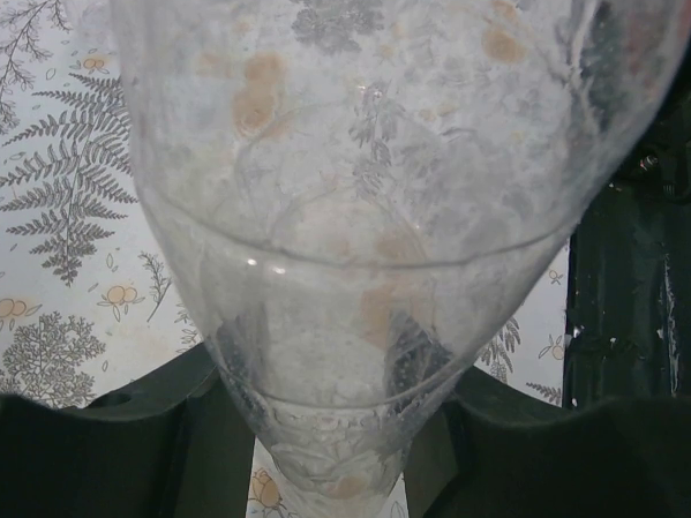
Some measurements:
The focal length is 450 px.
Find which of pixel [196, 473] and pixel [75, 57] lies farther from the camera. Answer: pixel [75, 57]
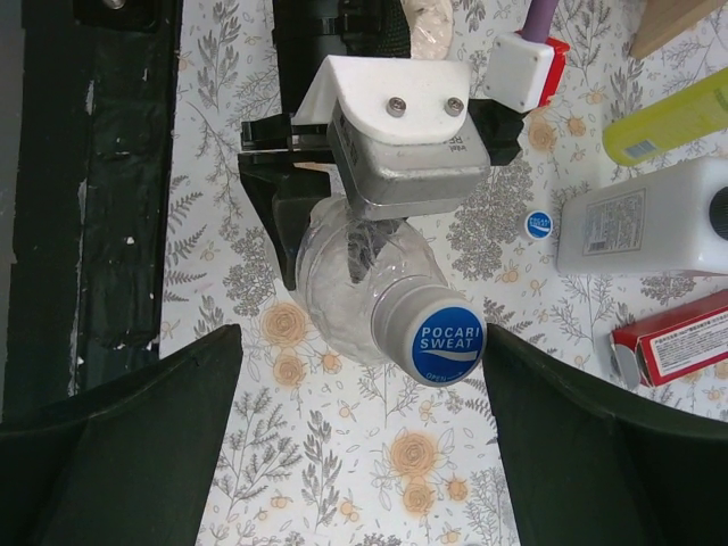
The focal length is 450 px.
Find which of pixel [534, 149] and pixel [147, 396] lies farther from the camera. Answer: pixel [534, 149]
